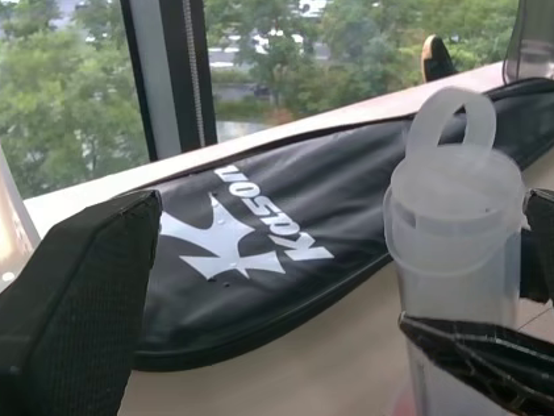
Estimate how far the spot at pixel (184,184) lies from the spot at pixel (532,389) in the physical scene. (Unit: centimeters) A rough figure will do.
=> 38
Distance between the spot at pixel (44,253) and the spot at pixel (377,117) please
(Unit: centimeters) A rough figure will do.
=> 61
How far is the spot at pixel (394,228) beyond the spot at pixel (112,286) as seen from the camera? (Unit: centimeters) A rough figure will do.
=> 10
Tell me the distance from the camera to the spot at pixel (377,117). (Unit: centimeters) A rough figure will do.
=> 65
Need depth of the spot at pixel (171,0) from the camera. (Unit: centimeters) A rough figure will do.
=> 69
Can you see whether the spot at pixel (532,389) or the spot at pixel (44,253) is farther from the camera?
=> spot at pixel (532,389)
